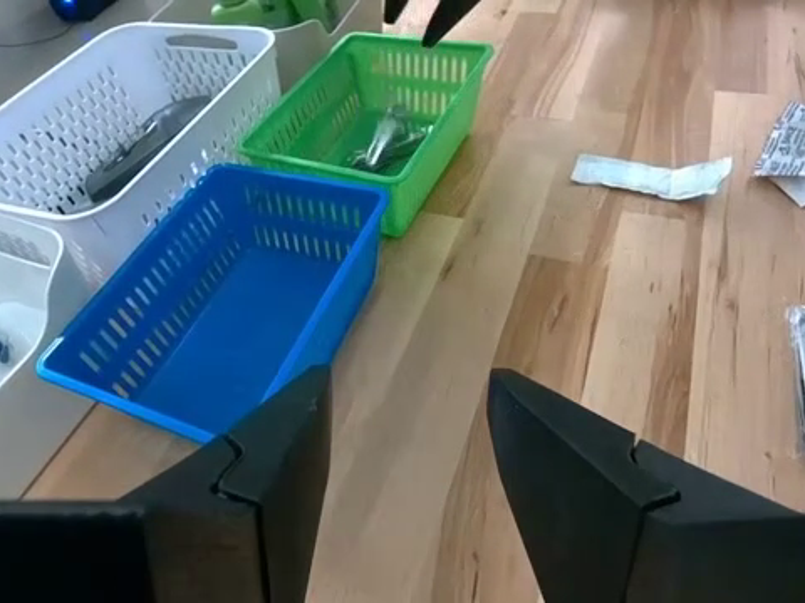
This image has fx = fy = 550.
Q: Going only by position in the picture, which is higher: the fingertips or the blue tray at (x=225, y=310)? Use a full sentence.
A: In the picture, the blue tray at (x=225, y=310) appears higher than the fingertips.
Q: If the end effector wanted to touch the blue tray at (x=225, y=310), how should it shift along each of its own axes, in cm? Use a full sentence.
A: Move the gripper 9.0 cm to the left, 5.4 cm down and 19.7 cm forward.
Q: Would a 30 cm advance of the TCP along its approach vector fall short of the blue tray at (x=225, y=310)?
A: No.
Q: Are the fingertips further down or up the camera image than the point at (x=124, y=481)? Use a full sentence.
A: The fingertips are further up in the camera image.
